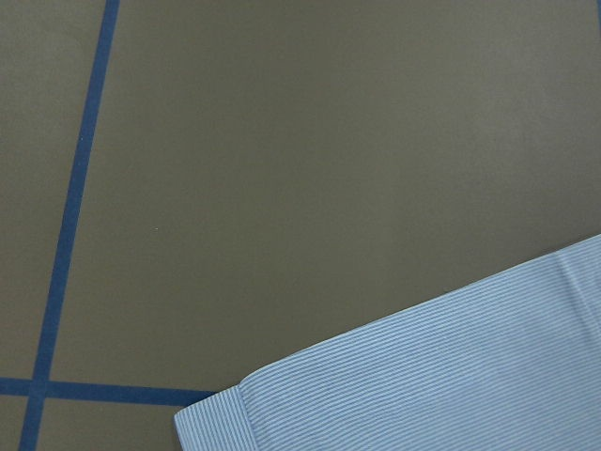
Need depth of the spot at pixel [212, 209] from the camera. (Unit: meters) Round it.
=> The camera is 0.30 m from the spot at pixel [212, 209].
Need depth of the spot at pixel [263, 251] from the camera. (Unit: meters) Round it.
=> The camera is 0.30 m from the spot at pixel [263, 251].
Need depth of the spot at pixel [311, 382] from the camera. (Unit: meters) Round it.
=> The camera is 0.28 m from the spot at pixel [311, 382].
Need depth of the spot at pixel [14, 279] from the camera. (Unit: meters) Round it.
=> The camera is 0.28 m from the spot at pixel [14, 279].
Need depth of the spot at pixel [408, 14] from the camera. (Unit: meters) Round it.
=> The camera is 0.35 m from the spot at pixel [408, 14].
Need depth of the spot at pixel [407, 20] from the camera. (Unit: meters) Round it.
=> The camera is 0.35 m from the spot at pixel [407, 20].
